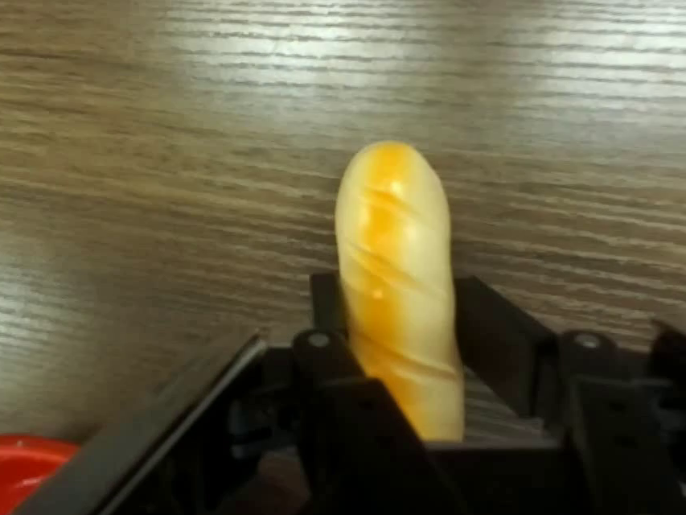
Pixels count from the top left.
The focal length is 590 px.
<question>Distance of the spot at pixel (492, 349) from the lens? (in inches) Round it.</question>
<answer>6 inches</answer>
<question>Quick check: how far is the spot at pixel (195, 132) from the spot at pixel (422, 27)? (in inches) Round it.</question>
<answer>3 inches</answer>
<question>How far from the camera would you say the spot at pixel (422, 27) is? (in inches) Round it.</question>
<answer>7 inches</answer>
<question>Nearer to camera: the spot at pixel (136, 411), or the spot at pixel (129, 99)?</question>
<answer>the spot at pixel (136, 411)</answer>
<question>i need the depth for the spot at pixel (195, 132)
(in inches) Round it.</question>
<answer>8 inches</answer>
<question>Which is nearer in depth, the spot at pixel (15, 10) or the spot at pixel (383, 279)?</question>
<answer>the spot at pixel (383, 279)</answer>
